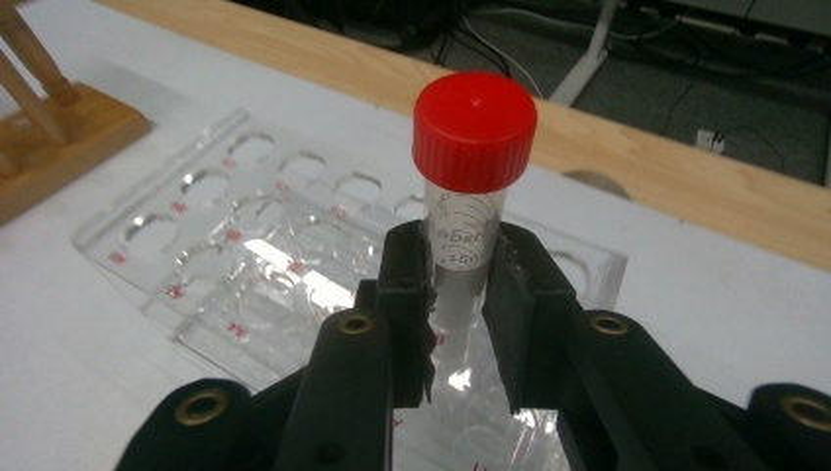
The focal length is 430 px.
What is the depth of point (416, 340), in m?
0.073
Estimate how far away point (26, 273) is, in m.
0.210
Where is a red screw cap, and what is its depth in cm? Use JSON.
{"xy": [475, 122], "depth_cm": 5.7}
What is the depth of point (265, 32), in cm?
40.6
